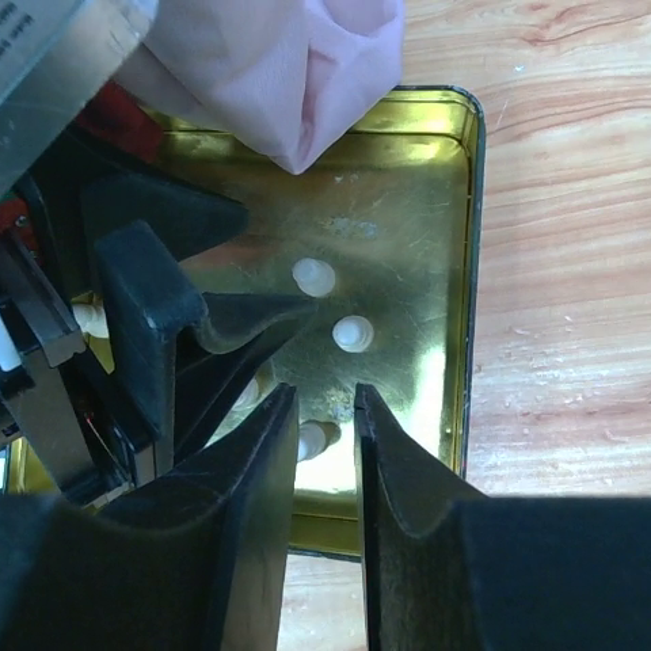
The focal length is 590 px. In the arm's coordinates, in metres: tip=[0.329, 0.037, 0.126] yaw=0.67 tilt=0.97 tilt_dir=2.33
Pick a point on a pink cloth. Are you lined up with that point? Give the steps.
Pink cloth: pixel (271, 71)
Spot straight below the gripper: (366, 391)
Offset right in the picture: about -0.014 m
Offset up in the picture: about 0.086 m
Picture right, in the arm's axes = (cos(yaw), sin(yaw)) = (cos(0.67), sin(0.67)) = (0.784, 0.621)
Picture up, in the arm's axes = (-sin(yaw), cos(yaw)) = (-0.621, 0.784)
Move = offset right * picture right + offset up * picture up = -0.014 * (0.784, 0.621) + 0.086 * (-0.621, 0.784) = (-0.064, 0.059) m
Goal = tip + move = (0.329, 0.037) + (-0.064, 0.059) = (0.265, 0.096) m
Length of the move = sqrt((-0.064)^2 + 0.059^2) = 0.087 m
Lined up (within 0.02 m)? 0.087 >= 0.02, so no
